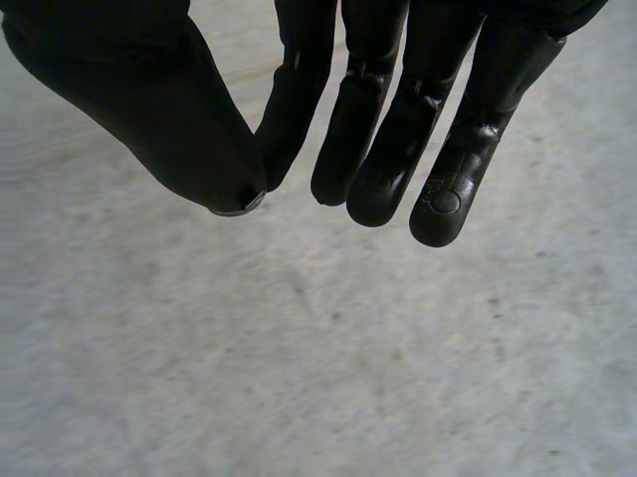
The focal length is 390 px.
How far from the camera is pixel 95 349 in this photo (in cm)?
47.2

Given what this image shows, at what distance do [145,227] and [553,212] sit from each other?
2.160ft

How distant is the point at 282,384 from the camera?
51.9 centimetres

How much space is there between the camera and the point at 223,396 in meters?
0.50

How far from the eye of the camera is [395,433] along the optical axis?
545mm

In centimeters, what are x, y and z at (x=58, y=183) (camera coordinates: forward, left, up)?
(49.4, 32.6, 6.6)

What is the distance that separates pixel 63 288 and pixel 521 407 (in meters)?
0.67

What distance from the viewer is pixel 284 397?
0.52m

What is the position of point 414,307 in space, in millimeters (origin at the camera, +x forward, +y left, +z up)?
(585, -148, -108)

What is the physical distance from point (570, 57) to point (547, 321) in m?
0.51

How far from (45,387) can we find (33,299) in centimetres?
10.3

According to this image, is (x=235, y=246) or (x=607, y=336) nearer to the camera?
(x=235, y=246)

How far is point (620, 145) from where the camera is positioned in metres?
0.74

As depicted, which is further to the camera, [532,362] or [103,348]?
[532,362]

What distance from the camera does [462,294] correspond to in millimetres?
608

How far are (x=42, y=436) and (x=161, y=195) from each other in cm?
31.4

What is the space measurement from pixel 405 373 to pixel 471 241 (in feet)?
0.76

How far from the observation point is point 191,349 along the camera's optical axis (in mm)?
499

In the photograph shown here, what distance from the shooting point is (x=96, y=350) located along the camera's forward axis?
1.549 ft

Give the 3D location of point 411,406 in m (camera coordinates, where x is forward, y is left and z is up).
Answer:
(0.558, -0.138, -0.246)

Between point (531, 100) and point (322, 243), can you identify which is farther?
point (531, 100)
